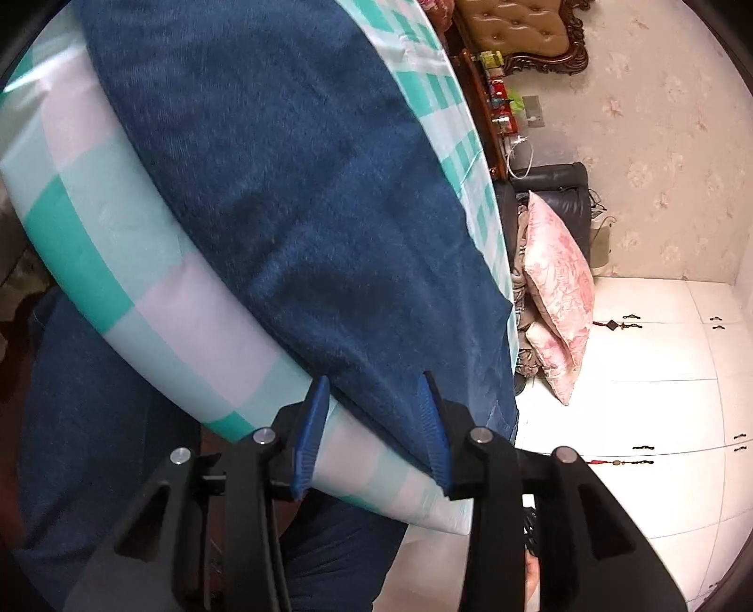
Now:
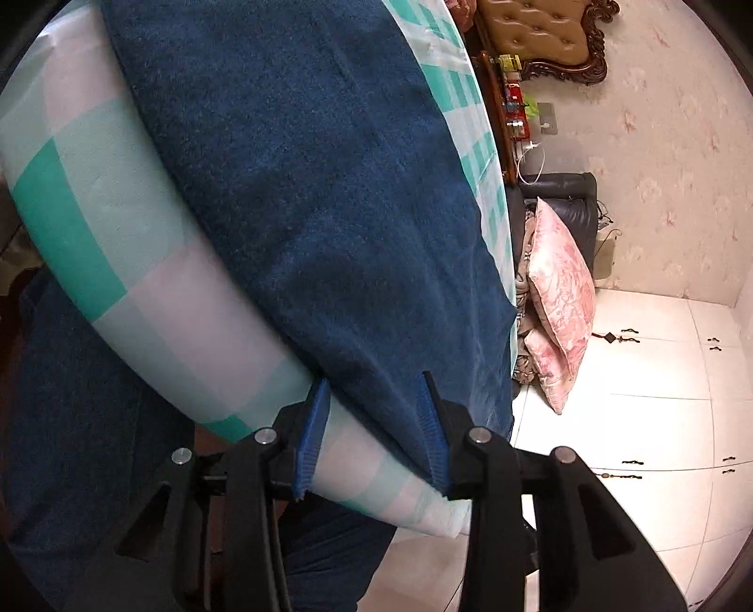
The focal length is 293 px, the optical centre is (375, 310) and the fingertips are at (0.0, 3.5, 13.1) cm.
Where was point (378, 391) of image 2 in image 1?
[365, 384]
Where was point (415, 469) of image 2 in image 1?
[416, 464]
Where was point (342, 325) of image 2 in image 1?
[329, 326]
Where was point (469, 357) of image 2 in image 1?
[464, 352]
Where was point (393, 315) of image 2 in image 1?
[380, 314]
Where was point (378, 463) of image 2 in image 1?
[378, 458]
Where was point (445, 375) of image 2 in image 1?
[439, 371]
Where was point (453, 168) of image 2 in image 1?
[433, 171]
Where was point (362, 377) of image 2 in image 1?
[349, 371]
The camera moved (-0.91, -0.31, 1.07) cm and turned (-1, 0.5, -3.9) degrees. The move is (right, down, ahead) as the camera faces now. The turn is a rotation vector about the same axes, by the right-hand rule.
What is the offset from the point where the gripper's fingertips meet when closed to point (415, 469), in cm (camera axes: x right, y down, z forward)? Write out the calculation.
Match in image 1: (416, 464)
Lens distortion: too large to triangulate
Depth by eye ≈ 22.5 cm
Right of the camera ≈ 3.4 cm
Down from the camera ≈ 13.8 cm
From the fingertips = (right, down, depth) - fingertips = (3.4, 13.8, 22.5) - (0.0, 3.5, 13.1) = (3.4, 10.3, 9.4) cm
Between the fingers? no
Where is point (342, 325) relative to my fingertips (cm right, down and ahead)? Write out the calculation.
Match in image 1: (329, 326)
Lens distortion: small
Without the rotation = (329, 326) rotated by (1, -0.5, 3.9) degrees = (326, 318)
Shift in x = 326 - 342 = -16 px
Pixels from centre = 326 - 375 = -49 px
Depth = (focal length × move right - pixels from centre × move ahead) / shift = (293 × (-0.91) - (-49) × 1.07) / (-16) = (-266.63 - (-52.43)) / (-16) = -214.2 / (-16) = 13.4 cm
Right of the camera = (x - centre x) × depth / focal length = (342 - 375) × 13.4 / 293 = -1.5 cm
Down from the camera = (y - centre y) × depth / focal length = (325 - 310) × 13.4 / 293 = 0.7 cm
From the fingertips = (right, down, depth) - fingertips = (-1.5, 0.7, 13.4) - (0.0, 3.5, 13.1) = (-1.5, -2.8, 0.3) cm
Between the fingers? no
